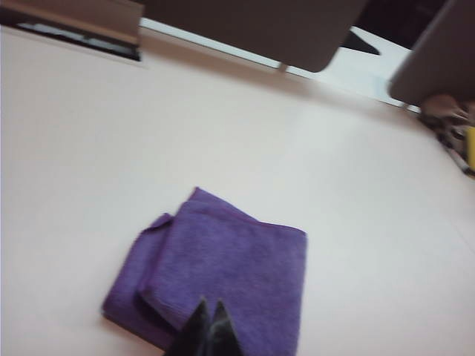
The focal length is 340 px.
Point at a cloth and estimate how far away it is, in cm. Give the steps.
Location: (223, 270)
Edge pixels: (131, 248), (299, 318)
Size in the image = sqrt((299 - 131)^2 + (318 - 248)^2) = 182 px
Real size ≈ 15.8 cm
Distance from the camera = focal length * real size / size in the image = 340 * 15.8 / 182 = 29.5 cm
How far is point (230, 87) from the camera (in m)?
0.602
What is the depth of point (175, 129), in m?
0.450
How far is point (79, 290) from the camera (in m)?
0.258
